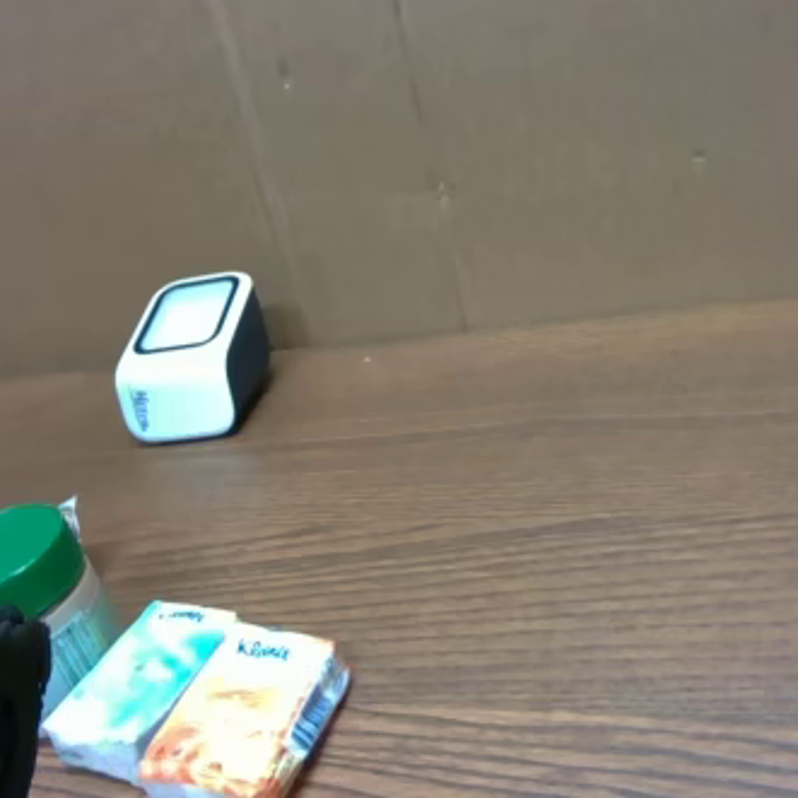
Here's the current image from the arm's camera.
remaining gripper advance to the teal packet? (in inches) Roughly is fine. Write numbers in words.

Six inches.

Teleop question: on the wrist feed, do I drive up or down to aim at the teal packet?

Down.

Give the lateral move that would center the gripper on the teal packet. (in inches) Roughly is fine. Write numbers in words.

Left: five inches.

